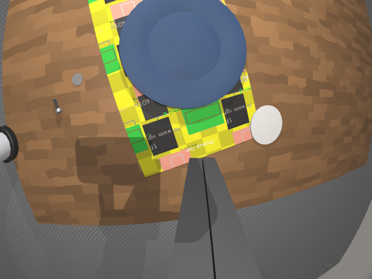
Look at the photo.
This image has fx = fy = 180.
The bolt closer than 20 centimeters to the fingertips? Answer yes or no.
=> no
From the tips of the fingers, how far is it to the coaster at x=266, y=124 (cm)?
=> 35.8 centimeters
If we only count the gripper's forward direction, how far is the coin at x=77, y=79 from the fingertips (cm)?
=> 24.6 centimeters
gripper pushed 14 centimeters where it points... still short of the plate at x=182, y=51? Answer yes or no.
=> yes
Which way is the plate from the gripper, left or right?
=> left
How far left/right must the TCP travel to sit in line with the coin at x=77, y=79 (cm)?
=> 22.5 centimeters to the left
